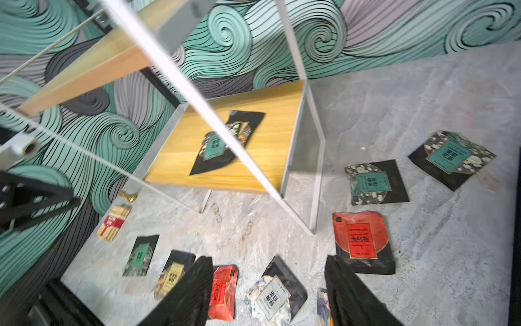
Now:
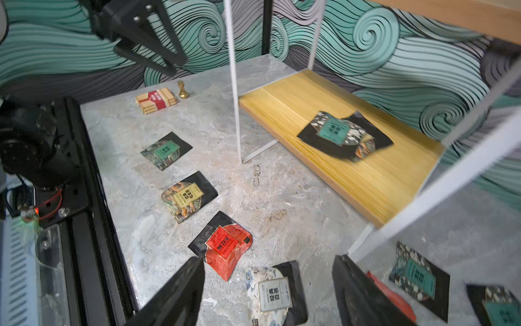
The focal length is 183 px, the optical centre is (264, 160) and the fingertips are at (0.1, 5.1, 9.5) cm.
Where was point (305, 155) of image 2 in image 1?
[203, 184]
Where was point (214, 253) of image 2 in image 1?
[213, 306]
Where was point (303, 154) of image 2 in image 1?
[201, 185]
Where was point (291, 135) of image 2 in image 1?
[188, 176]
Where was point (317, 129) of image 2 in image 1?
[203, 155]
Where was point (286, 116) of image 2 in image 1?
[181, 162]
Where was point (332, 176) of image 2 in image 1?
[228, 185]
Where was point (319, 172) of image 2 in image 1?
[220, 188]
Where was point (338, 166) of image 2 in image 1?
[230, 171]
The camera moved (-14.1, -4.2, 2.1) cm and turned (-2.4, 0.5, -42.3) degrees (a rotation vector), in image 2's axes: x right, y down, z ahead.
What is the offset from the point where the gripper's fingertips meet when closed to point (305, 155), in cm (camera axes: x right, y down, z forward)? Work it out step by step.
In image 1: (203, 184)
Lens distortion: small
With the camera's turn undone = (203, 184) rotated by (2.4, -0.5, 42.3) degrees = (204, 129)
Parallax in x = 204 - 305 = -101 px
Pixels from centre = 204 - 264 = -60 px
Depth = (focal length · move right - pixels from centre · move ahead) / parallax = (183 · (-14.1) - (-60) · 2.1) / (-101) = (-2580.3 - (-126)) / (-101) = -2454.3 / (-101) = 24.3 cm
Right of the camera = (x - centre x) · depth / focal length = (305 - 264) · 24.3 / 183 = 5.4 cm
Down from the camera = (y - centre y) · depth / focal length = (155 - 160) · 24.3 / 183 = -0.7 cm
From the fingertips = (right, down, depth) - fingertips = (5.4, -0.7, 24.3) - (0.1, 5.1, 9.5) = (5.3, -5.8, 14.8) cm
Is that point where the fingertips would close? no
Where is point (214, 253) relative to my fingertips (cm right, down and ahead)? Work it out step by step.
In image 1: (213, 306)
Lens distortion: small, but non-square pixels can throw off triangulation
Depth ≈ 31.2 cm
Right of the camera ≈ -8.6 cm
Down from the camera ≈ 14.7 cm
From the fingertips = (right, down, depth) - fingertips = (-8.6, 14.7, 31.2) - (0.1, 5.1, 9.5) = (-8.7, 9.6, 21.7) cm
Is that point where the fingertips would close? no
